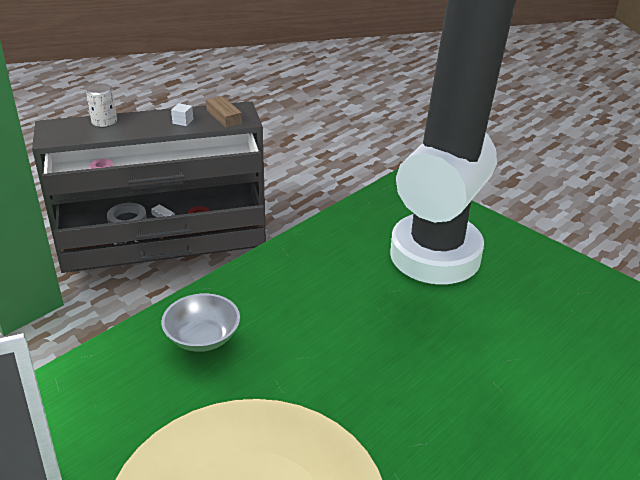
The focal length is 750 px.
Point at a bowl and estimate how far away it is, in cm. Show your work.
Location: (200, 321)
Opposite edges: (162, 323), (238, 323)
Size in the image = 238 - 162 = 76 px
True size ≈ 8.1 cm
Depth = focal length × true size / size in the image = 750 × 8.1 / 76 = 79.9 cm
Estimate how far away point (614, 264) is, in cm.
246.3
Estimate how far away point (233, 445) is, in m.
0.70
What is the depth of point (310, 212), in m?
2.67
